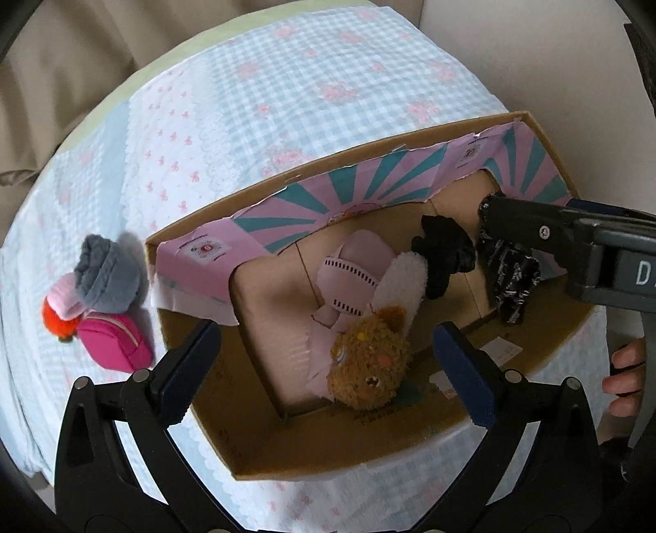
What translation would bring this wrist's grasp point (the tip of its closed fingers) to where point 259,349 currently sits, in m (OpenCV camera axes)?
(-0.053, 0.039, 0.057)

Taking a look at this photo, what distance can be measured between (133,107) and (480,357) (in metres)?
0.517

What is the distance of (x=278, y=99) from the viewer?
23.2cm

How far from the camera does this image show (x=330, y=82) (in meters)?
0.233

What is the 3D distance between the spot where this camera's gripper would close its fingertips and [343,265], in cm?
5.9

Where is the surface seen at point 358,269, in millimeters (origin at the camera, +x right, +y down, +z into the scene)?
(23, 9, 180)

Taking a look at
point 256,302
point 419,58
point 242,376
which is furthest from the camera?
point 419,58

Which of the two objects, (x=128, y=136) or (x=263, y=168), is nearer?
(x=263, y=168)

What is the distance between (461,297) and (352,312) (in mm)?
95

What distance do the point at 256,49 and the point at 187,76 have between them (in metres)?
0.114

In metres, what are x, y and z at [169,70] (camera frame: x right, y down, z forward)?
(-0.279, -0.330, 0.290)

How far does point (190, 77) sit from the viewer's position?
0.888ft

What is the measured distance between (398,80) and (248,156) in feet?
0.614

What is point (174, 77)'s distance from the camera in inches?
10.96

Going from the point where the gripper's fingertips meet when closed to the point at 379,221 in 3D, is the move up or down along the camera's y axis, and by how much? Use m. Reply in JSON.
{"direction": "up", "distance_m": 0.063}

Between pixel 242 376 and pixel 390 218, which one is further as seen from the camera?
pixel 390 218

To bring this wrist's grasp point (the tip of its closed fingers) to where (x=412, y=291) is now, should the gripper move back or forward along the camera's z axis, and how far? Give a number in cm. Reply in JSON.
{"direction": "forward", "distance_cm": 2.6}

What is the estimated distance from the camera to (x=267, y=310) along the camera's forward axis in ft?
0.634

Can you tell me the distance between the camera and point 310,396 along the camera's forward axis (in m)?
0.176

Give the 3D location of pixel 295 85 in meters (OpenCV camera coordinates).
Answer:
(-0.034, -0.192, 0.236)

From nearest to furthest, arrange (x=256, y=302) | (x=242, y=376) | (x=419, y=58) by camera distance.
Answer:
(x=242, y=376)
(x=256, y=302)
(x=419, y=58)

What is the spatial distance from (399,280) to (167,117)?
0.340 metres

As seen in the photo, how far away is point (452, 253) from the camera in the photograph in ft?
0.546

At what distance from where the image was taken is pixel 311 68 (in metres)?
0.244

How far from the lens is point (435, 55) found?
9.43 inches

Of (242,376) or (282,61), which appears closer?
(242,376)

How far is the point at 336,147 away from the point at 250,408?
21.9cm
